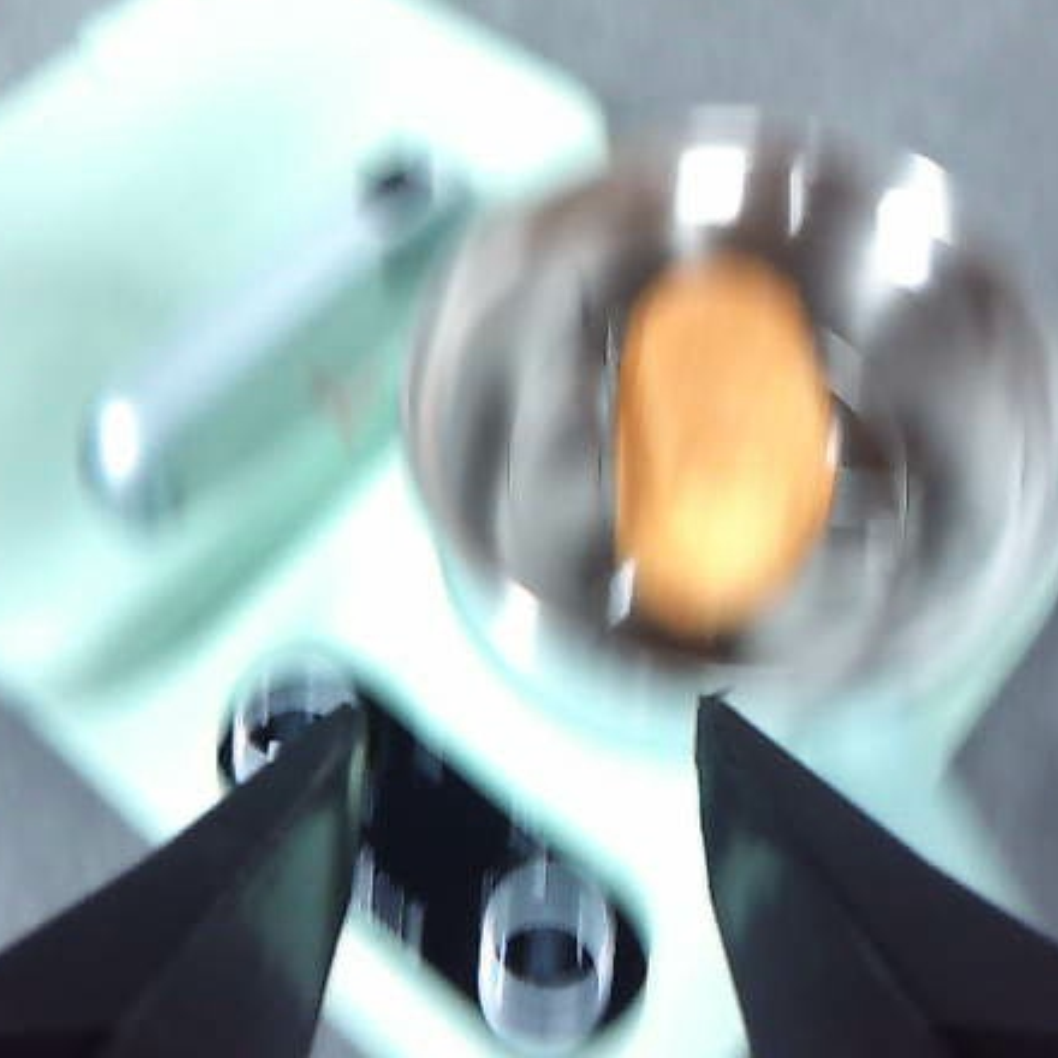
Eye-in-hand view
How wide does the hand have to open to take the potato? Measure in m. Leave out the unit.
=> 0.053
